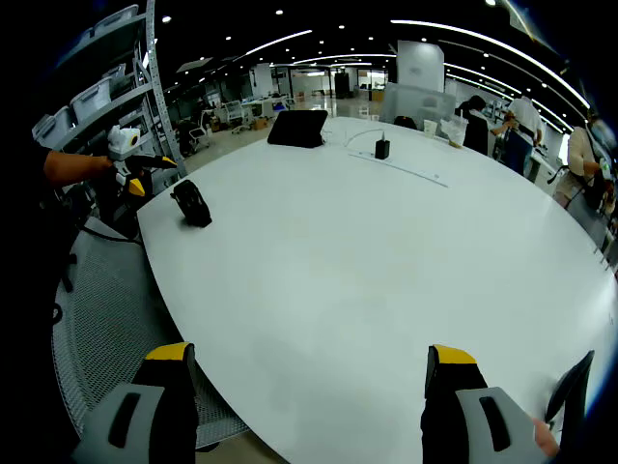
Measured from the camera, the tape measure located at [191, 203] is 0.350 m away.
Measured from the camera, the spot at [197, 136] is 2.903 m away.
Measured from the camera, the spot at [480, 220] is 0.314 m away.
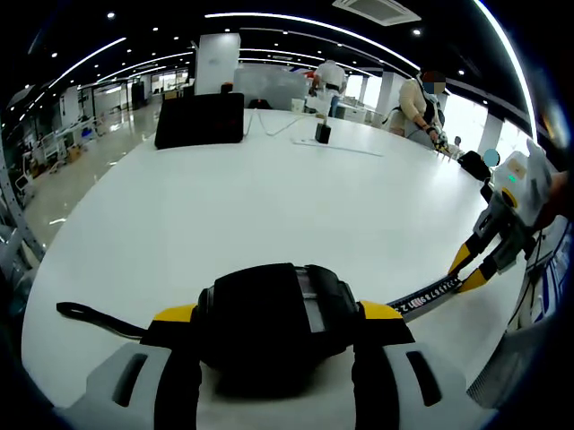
Measured from the camera, the black tape measure case located at [273, 313] is 0.063 m away.
Measured from the camera, the spot at [124, 187] is 0.256 m away.
Measured from the camera, the spot at [285, 68] is 4.756 m away.
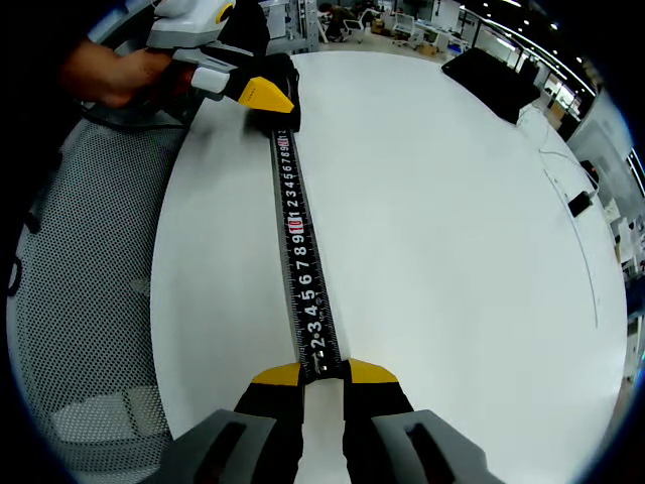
Measured from the camera, the spot at [374, 213] is 0.164 m away.
Measured from the camera, the blade located at [299, 264] is 0.126 m away.
Measured from the camera, the spot at [173, 363] is 0.125 m away.
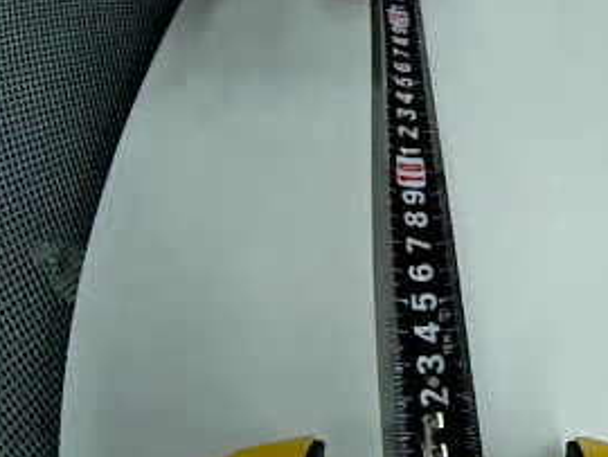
Measured from the camera, the spot at [115, 106] is 0.263 m away.
Measured from the camera, the spot at [437, 237] is 0.156 m away.
Measured from the camera, the spot at [514, 257] is 0.154 m away.
